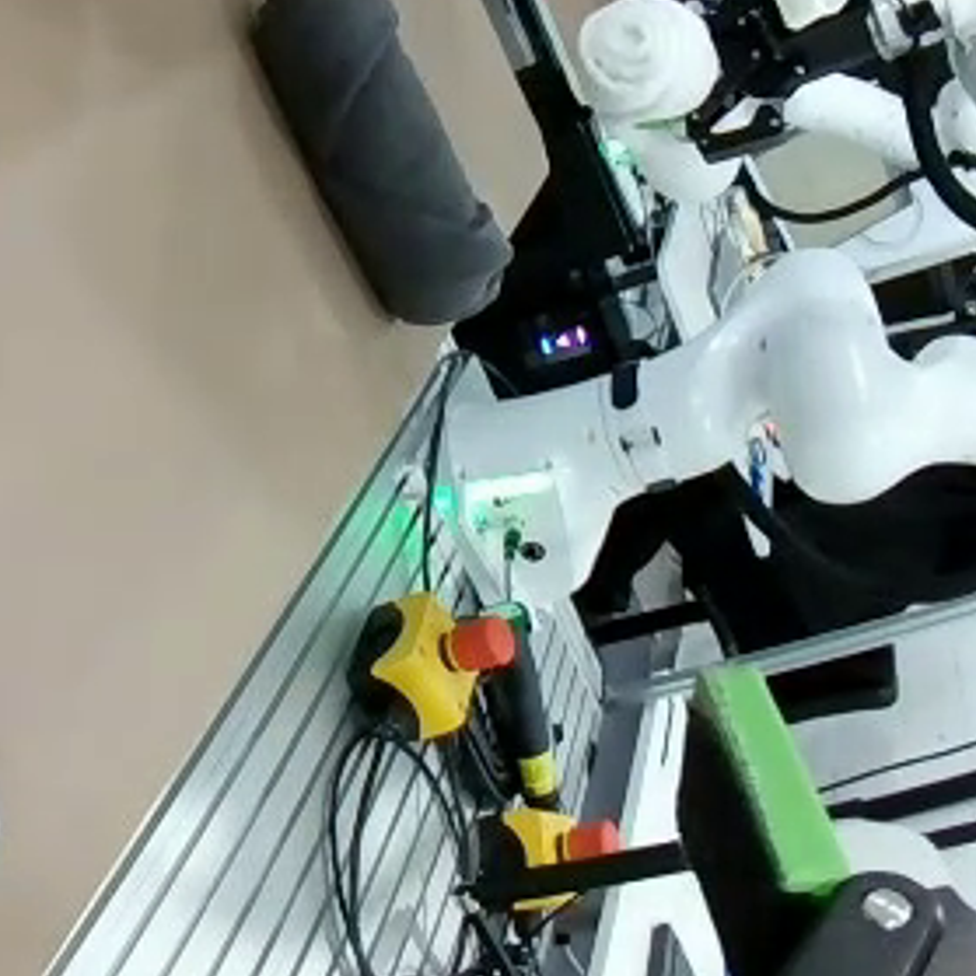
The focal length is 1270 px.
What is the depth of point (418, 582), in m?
1.005
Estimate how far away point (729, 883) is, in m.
0.124
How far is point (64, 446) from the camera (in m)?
0.450
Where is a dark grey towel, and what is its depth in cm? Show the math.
Position in the image: (432, 250)
Edge pixels: (313, 178), (436, 118)
Span in the image = sqrt((436 - 313)**2 + (178 - 118)**2) = 137 px
Real span ~ 7.6 cm
Depth = focal length * real span / span in the image = 1270 * 7.6 / 137 = 70.5 cm
